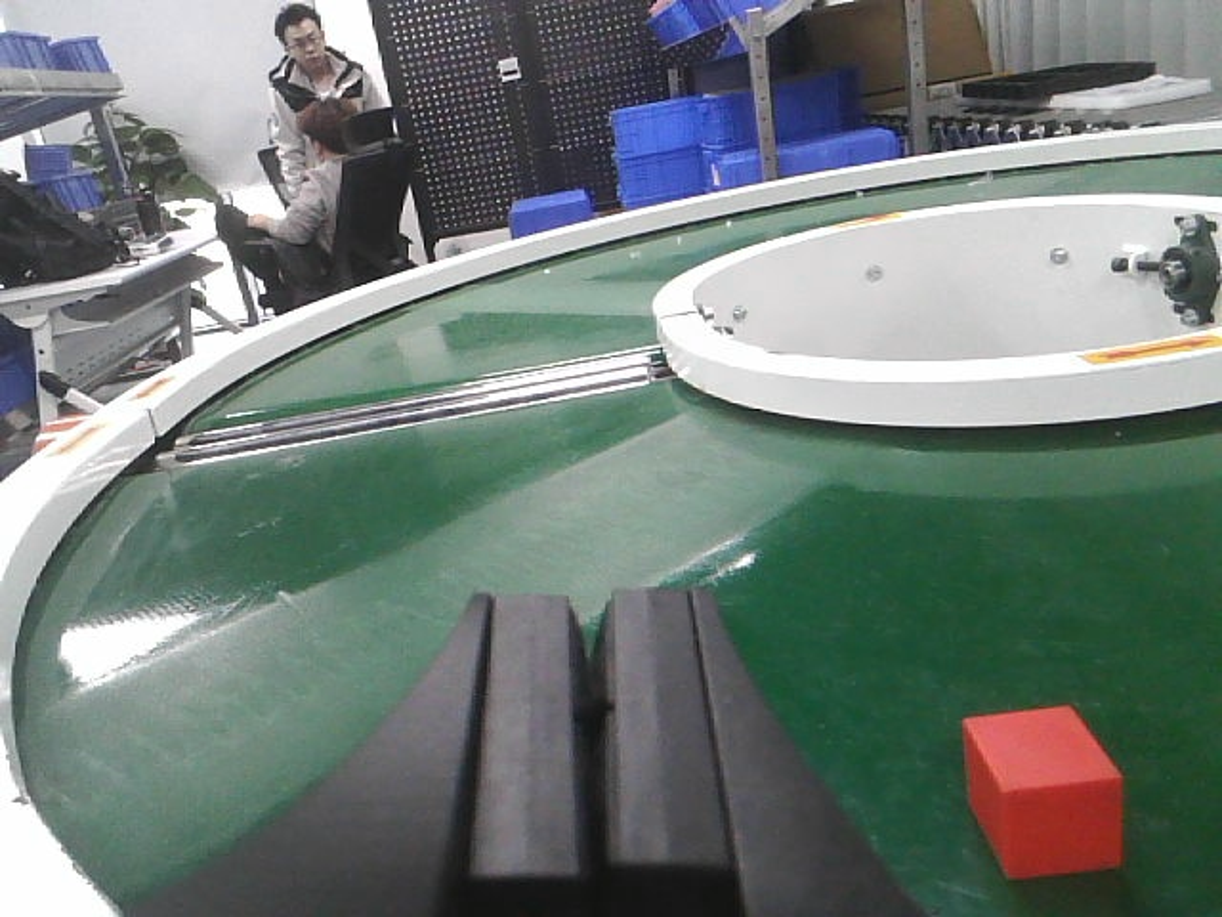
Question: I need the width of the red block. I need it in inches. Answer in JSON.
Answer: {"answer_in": 1.9}

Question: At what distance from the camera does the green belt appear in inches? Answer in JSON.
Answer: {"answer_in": 22.5}

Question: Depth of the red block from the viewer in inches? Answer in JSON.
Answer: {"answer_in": 11.1}

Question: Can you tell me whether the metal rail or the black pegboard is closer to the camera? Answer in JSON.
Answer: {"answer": "metal rail"}

